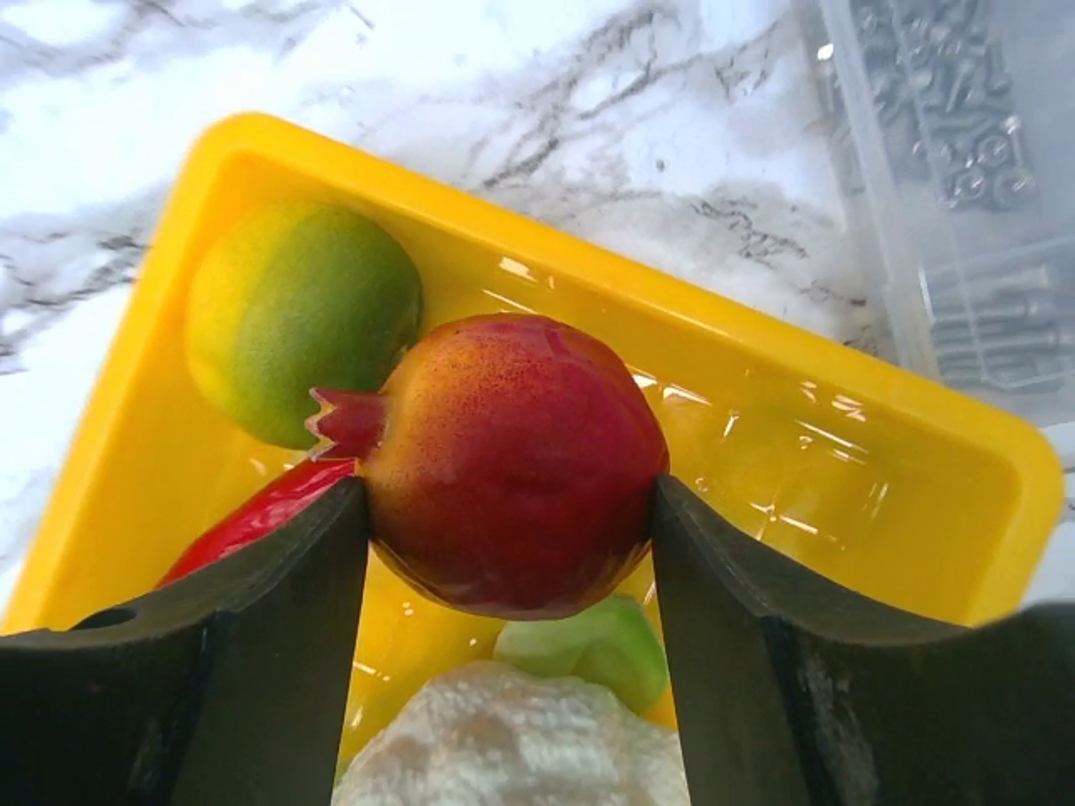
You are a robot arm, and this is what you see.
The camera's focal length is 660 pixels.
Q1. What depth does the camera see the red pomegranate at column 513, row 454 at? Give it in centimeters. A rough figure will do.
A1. 13 centimeters

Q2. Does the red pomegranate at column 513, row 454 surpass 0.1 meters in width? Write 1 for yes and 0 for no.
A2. 0

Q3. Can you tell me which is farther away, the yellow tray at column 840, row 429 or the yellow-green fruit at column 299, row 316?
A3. The yellow tray

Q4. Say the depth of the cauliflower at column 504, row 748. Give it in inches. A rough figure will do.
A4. 7 inches

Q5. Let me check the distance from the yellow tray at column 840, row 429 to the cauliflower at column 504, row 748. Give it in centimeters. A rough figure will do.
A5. 14 centimeters

